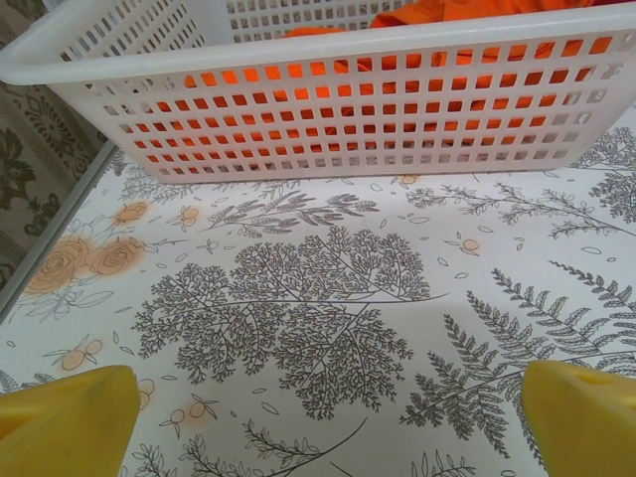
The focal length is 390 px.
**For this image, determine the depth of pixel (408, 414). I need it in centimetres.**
15.8

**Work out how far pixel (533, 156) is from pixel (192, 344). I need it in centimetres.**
21.2

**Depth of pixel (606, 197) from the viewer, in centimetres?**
21.7

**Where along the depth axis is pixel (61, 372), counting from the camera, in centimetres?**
19.3

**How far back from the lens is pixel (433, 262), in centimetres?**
20.5

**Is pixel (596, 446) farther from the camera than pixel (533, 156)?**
No.

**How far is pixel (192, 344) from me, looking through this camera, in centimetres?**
19.3

